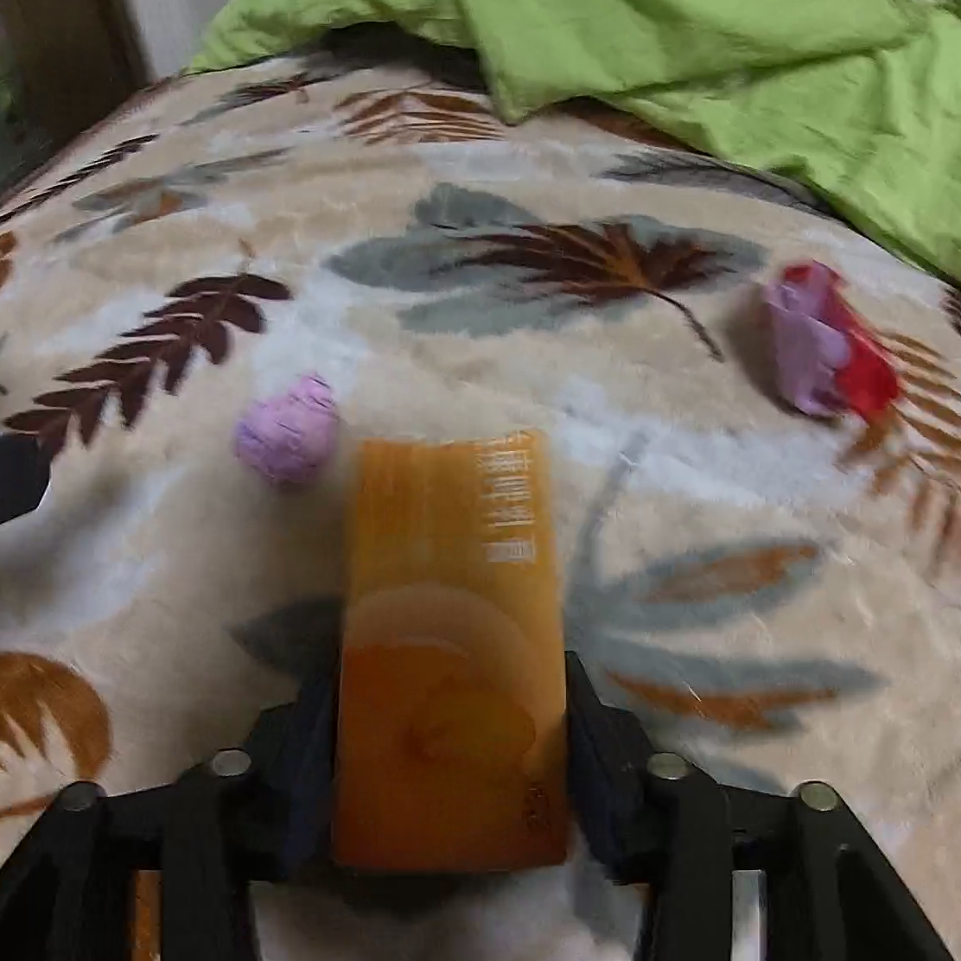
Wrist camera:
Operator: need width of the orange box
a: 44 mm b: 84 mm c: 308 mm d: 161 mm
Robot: a
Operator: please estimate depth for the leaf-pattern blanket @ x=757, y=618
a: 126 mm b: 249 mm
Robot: a
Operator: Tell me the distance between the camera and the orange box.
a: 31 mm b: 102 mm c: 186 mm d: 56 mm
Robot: b
